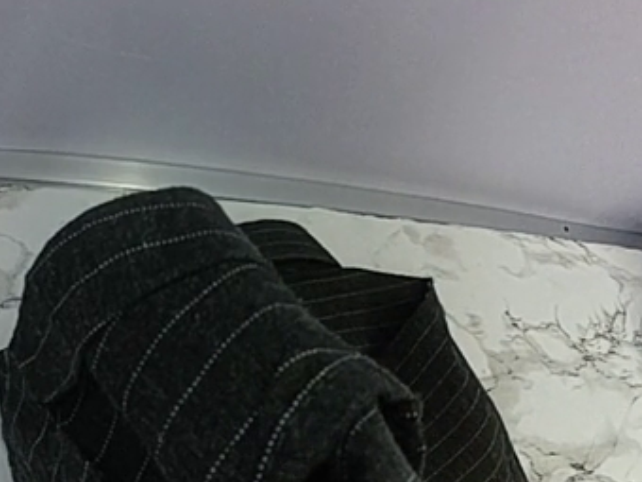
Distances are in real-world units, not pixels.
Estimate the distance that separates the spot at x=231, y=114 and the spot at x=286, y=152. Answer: approx. 2 in
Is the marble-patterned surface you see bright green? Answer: No, the marble-patterned surface is mostly white with grey and brownish veins.
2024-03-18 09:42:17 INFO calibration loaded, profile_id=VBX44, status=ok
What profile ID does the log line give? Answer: The profile ID in the log line is VBX44.
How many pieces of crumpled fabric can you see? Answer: I can see one piece of crumpled fabric.
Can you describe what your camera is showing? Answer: I see a dark pinstriped cloth bunched up on a white marble-patterned surface, with a plain greyish panel behind it.
